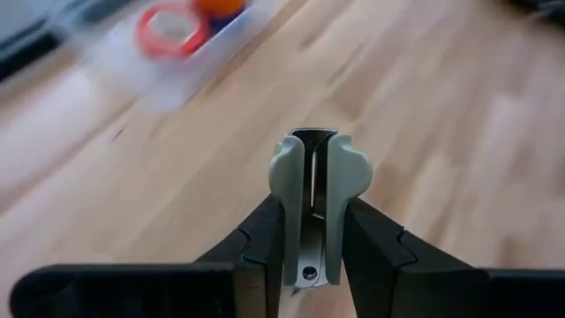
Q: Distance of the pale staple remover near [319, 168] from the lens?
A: 4 inches
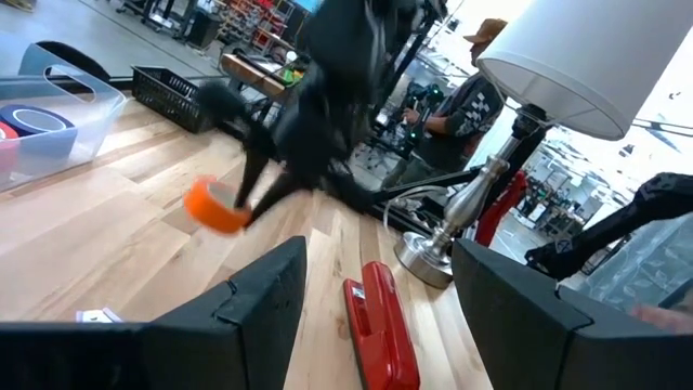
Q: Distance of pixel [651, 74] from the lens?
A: 17 inches
